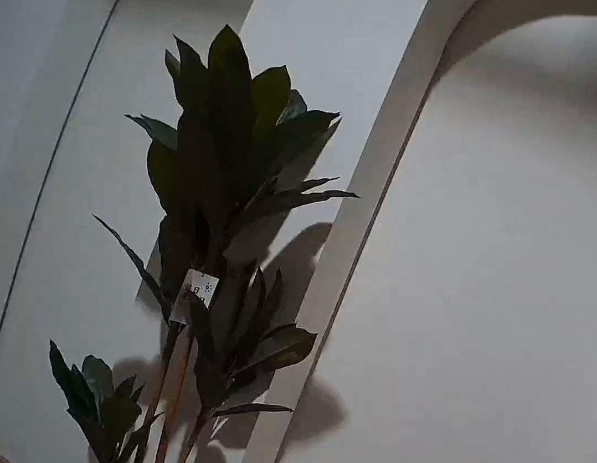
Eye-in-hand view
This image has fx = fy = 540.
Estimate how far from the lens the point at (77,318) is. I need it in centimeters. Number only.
195.4
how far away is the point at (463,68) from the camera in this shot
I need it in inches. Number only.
58.0
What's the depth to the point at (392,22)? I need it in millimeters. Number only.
1375
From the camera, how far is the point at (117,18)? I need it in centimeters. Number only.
215.0
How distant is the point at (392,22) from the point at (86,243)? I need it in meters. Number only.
1.263
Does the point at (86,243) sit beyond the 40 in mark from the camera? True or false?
true
